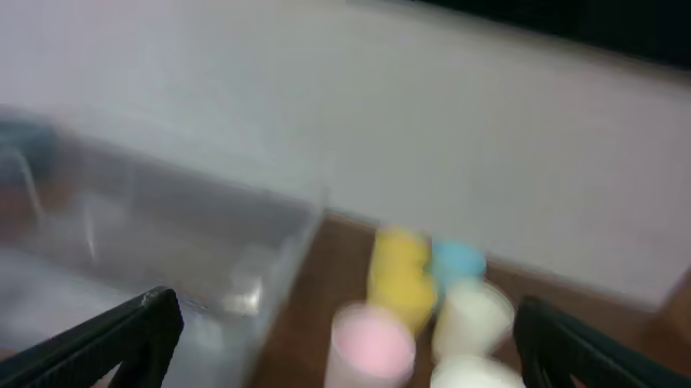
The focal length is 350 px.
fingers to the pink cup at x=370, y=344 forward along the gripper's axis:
18.3 cm
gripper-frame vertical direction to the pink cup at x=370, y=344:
down
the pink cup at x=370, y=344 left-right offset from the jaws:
2.7 cm right
